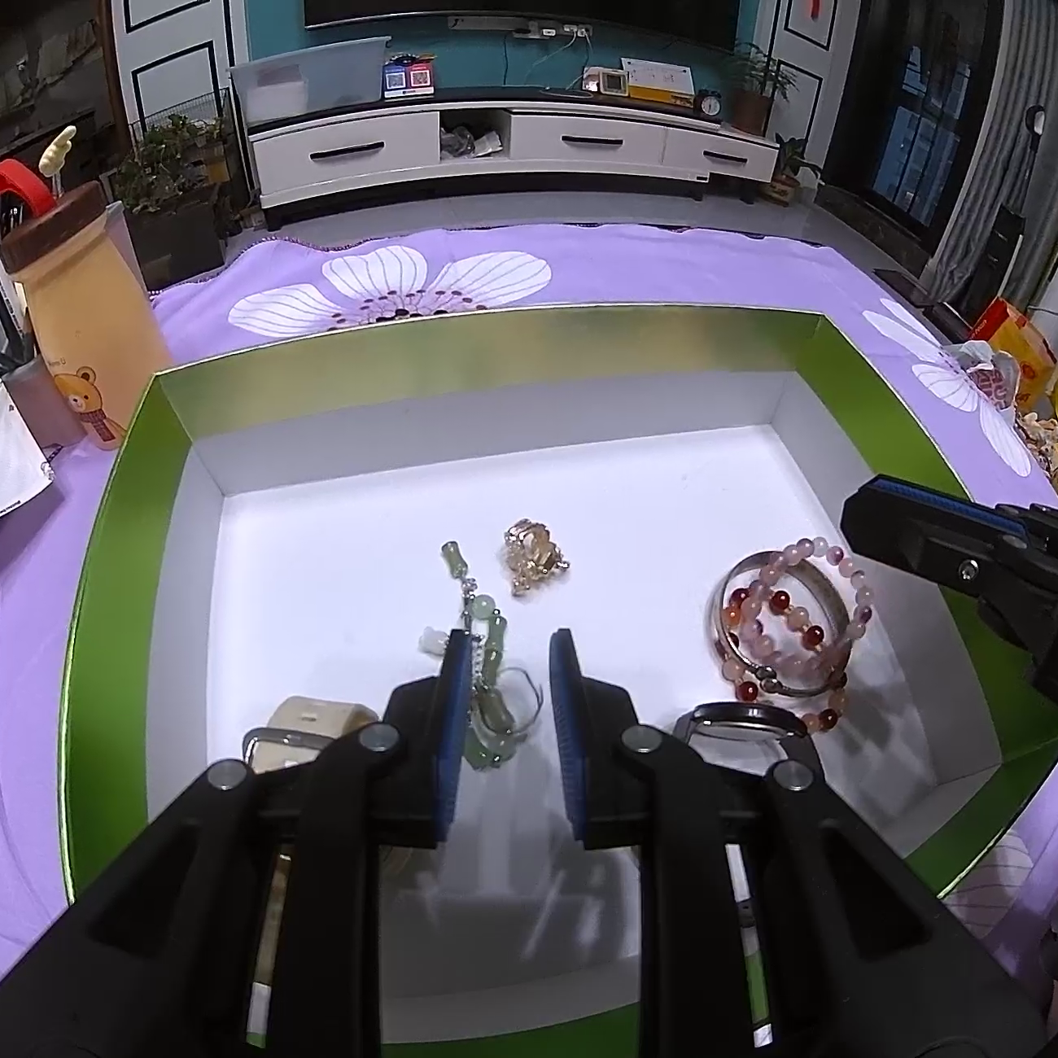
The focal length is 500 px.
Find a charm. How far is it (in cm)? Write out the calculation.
Position in the image: (532, 556)
Edges: (512, 526), (542, 583)
Apparent span = sqrt((542 - 512)^2 + (583 - 526)^2) = 64 px
Real span ≈ 2.3 cm
Distance = focal length * real span / apparent span = 500 * 2.3 / 64 = 18.0 cm
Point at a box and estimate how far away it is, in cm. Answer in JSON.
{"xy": [265, 560], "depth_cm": 18.0}
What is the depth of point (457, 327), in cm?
15.7
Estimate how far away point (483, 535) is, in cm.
19.2
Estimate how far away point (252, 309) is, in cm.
28.7
